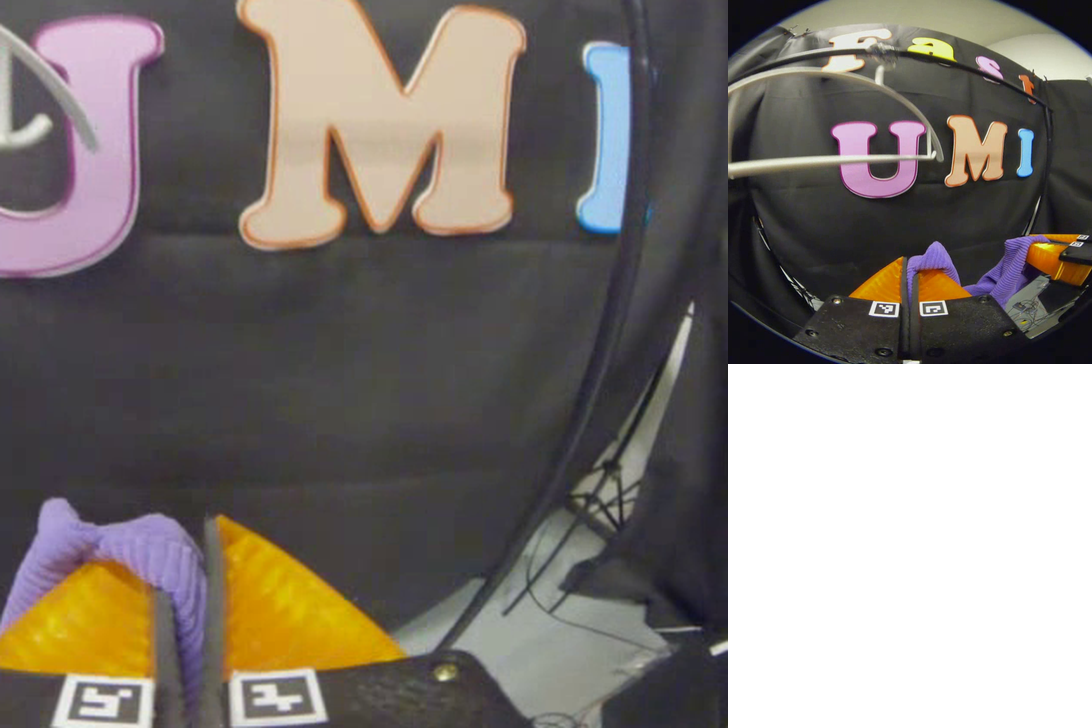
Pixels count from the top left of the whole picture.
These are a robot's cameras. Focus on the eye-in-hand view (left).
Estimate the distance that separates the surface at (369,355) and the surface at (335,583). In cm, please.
46.5 cm
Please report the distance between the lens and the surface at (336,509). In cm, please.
74.6 cm
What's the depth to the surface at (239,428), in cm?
62.9 cm
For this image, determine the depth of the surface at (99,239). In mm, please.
476 mm
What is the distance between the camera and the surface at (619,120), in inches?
24.4 in
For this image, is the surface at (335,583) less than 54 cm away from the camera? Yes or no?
No
